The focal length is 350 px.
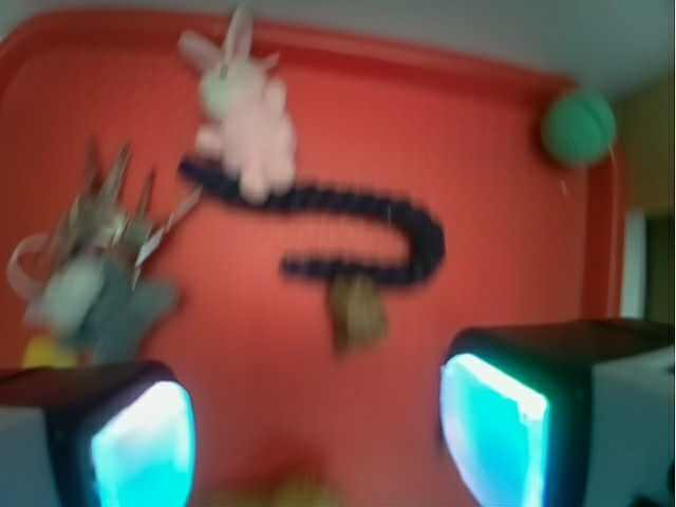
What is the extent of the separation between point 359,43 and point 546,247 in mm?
168

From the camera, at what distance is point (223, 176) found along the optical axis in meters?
0.18

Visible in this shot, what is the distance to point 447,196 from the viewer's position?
208 mm

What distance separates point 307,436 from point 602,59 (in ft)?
0.88

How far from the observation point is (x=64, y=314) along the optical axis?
151 mm

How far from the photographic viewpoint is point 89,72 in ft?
0.63

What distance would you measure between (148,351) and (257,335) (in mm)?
59

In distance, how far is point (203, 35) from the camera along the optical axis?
19.1 centimetres

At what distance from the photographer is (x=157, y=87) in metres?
0.20

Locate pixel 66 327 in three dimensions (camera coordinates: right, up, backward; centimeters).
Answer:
(-11.7, -3.2, -15.2)

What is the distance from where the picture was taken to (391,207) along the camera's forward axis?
18.8cm

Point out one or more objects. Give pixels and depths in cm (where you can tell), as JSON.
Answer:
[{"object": "bunny", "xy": [245, 107], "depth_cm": 16.9}, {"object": "rope", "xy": [349, 201]}, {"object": "rock", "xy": [357, 312], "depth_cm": 16.6}, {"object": "plush", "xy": [100, 300], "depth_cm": 15.7}, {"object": "ball", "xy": [580, 126], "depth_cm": 18.1}]

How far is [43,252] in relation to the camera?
185 millimetres

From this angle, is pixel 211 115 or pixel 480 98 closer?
pixel 211 115

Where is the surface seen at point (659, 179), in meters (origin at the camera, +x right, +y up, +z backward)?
(0.189, 0.044, -0.174)

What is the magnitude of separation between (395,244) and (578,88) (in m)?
0.15
